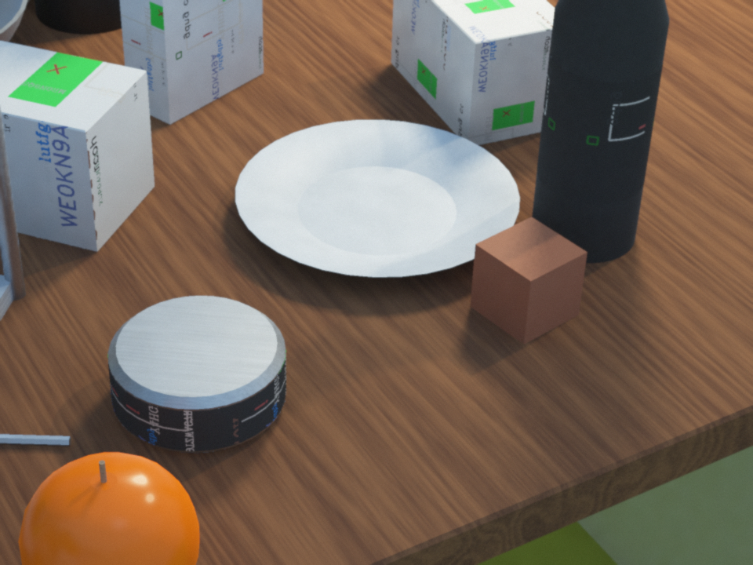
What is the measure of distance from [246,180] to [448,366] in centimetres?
18.5

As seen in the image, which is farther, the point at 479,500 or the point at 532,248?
the point at 532,248

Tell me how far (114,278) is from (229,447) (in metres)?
0.15

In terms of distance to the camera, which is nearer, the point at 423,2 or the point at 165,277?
the point at 165,277

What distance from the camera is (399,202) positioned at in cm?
89.4

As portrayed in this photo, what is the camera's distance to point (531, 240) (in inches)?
31.59

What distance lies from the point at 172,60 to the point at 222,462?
316 mm

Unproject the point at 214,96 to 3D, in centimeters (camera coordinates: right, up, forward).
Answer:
(-10.4, 12.0, 98.8)

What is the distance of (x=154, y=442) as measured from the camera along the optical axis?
28.39 inches

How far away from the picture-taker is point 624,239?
858 mm

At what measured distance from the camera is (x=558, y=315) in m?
0.81

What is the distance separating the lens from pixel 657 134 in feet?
3.19

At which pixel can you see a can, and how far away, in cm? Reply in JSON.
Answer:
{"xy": [198, 373], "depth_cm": 71.8}

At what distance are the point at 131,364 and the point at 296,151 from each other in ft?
0.79

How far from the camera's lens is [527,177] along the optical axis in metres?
0.93

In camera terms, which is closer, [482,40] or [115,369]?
[115,369]

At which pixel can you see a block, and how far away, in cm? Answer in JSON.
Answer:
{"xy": [528, 279], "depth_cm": 77.5}

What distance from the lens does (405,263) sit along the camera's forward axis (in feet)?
2.73

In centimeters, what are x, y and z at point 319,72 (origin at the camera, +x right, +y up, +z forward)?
(-3.8, 14.0, 102.4)
